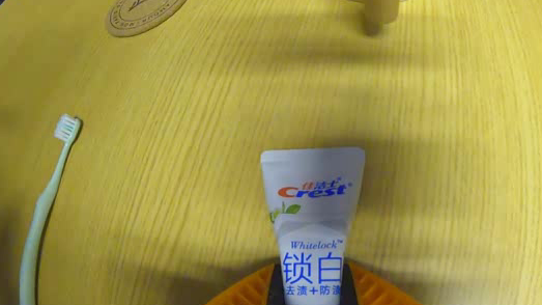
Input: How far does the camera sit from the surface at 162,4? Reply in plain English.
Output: The estimated depth of the surface at 162,4 from the camera is 26.8 centimetres.
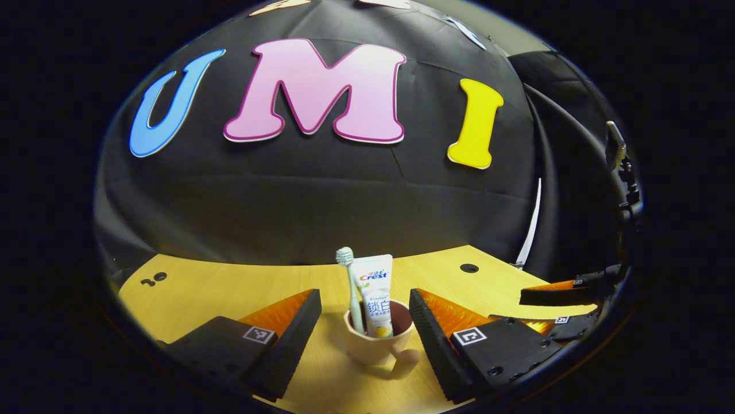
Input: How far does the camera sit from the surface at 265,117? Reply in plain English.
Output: The estimated depth of the surface at 265,117 from the camera is 25.9 centimetres.
